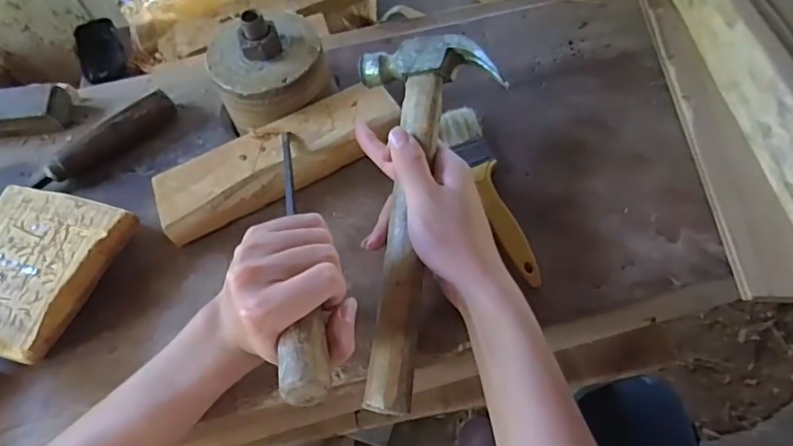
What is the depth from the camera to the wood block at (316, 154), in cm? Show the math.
Edges: (159, 215), (397, 103)
Real span parallel to the image plane ≈ 22.8 cm
Span in the image = √((397 - 159)² + (215 - 103)²) = 263 px
Focal length ≈ 530 px
Depth = focal length × real span / span in the image = 530 × 22.8 / 263 = 45.9 cm
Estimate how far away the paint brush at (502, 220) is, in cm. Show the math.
Edges: (453, 109), (535, 287)
Real span parallel to the image plane ≈ 16.7 cm
Span in the image = √((535 - 453)² + (287 - 109)²) = 196 px
Depth = focal length × real span / span in the image = 530 × 16.7 / 196 = 45.2 cm
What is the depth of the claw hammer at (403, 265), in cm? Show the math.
Edges: (405, 40), (407, 413)
Real span parallel to the image plane ≈ 27.6 cm
Span in the image = √((407 - 405)² + (413 - 40)²) = 373 px
Depth = focal length × real span / span in the image = 530 × 27.6 / 373 = 39.2 cm
